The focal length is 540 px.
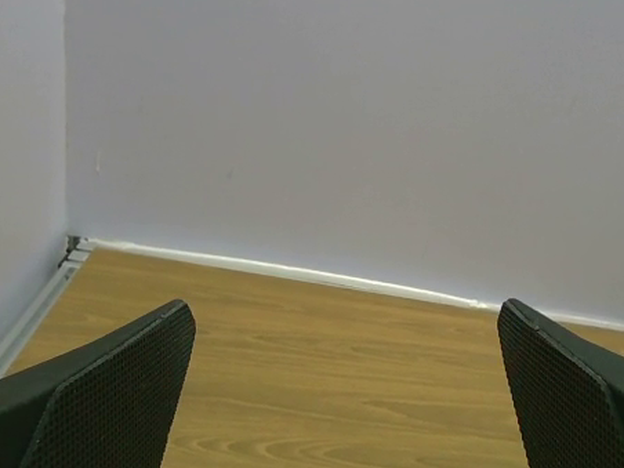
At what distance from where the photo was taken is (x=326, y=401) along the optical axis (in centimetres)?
58.9

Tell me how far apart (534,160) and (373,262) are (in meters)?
0.280

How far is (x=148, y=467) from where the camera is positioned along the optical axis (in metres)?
0.123

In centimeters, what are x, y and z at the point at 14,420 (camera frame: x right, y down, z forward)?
(-4.2, 2.6, 7.9)

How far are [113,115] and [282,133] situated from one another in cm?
21.7

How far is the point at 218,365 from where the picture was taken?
60.9 cm

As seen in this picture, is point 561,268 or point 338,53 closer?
point 338,53

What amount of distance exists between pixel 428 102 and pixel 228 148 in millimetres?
275

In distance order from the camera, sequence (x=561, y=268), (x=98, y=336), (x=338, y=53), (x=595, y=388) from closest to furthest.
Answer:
(x=595, y=388)
(x=98, y=336)
(x=338, y=53)
(x=561, y=268)

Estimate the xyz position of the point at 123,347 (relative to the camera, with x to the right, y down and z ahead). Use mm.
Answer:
(-38, 23, 112)

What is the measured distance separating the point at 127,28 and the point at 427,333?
546 millimetres

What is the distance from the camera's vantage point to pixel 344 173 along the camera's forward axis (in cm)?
75.9

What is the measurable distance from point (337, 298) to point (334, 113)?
0.257 m

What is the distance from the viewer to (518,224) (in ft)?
2.597

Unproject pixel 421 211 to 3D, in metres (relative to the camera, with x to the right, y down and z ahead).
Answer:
(0.162, -0.032, 0.785)

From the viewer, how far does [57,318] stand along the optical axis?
2.070 feet

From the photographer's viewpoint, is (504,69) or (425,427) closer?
(425,427)

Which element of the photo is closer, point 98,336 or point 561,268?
point 98,336

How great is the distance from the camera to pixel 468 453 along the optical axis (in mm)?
556

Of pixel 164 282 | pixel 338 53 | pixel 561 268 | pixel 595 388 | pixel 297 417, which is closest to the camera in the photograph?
pixel 595 388

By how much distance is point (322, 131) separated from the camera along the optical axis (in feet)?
2.400

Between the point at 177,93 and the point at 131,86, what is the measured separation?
0.056 meters

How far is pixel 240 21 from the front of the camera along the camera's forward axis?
0.668m
